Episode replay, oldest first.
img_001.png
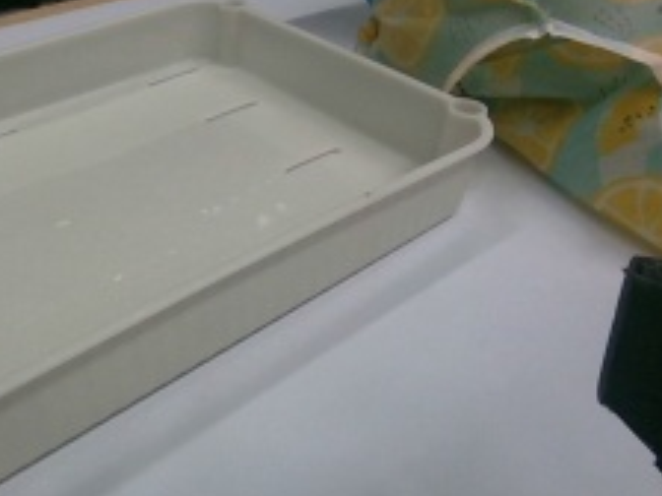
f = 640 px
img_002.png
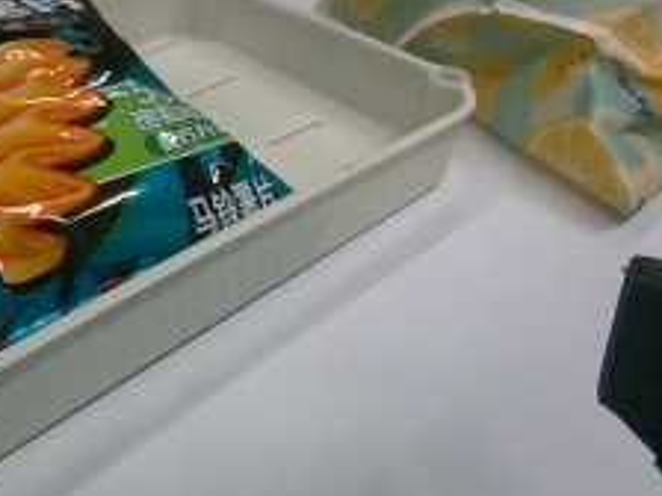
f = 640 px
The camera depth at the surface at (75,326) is 0.163 meters.
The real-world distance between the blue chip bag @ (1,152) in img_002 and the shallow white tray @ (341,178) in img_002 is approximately 0.109 meters.
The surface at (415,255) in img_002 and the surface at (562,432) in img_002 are 0.082 meters apart.
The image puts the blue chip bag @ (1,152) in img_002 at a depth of 0.173 meters.
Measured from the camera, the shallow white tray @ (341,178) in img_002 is 0.222 meters away.
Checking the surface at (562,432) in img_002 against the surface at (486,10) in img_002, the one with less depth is the surface at (562,432) in img_002.
